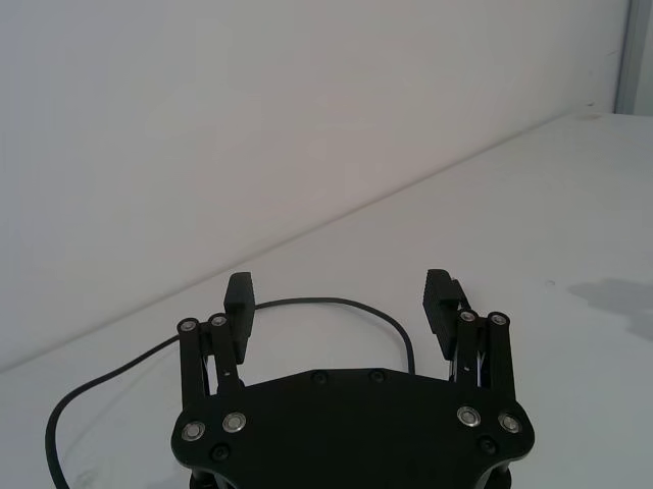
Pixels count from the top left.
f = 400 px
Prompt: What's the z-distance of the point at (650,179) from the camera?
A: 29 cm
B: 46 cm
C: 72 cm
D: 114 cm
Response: B: 46 cm

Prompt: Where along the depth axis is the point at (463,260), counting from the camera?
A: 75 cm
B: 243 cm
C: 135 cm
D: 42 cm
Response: D: 42 cm

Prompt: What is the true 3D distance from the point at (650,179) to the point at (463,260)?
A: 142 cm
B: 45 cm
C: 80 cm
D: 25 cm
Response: D: 25 cm

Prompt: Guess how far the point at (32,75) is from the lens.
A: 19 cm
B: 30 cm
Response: B: 30 cm

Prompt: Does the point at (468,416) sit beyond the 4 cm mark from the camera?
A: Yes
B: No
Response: A: Yes

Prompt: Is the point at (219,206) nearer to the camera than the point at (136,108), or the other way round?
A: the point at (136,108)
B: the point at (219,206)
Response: A: the point at (136,108)

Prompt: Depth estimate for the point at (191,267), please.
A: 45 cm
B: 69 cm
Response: A: 45 cm

